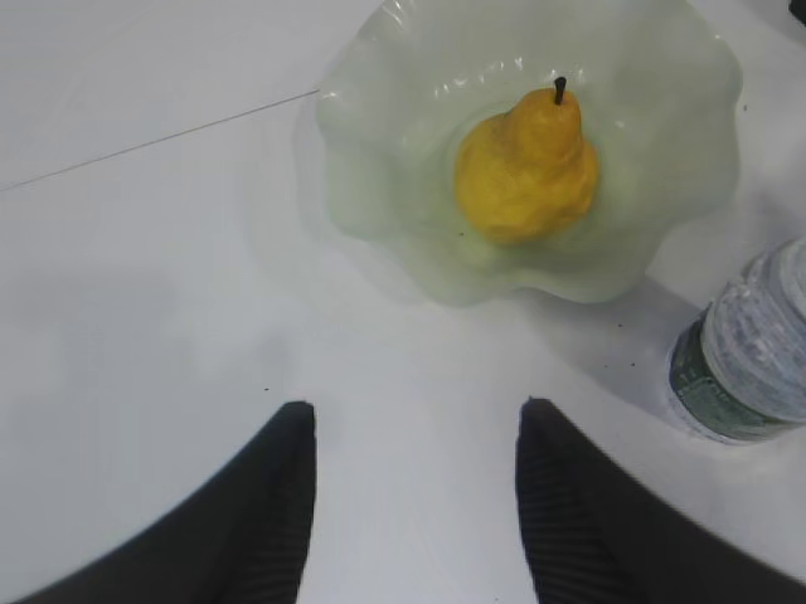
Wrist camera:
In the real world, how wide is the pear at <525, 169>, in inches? Just about 2.8 in.
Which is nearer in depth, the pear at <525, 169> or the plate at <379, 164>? The pear is closest.
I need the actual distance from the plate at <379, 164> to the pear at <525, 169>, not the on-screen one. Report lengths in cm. Close to 10.0 cm.
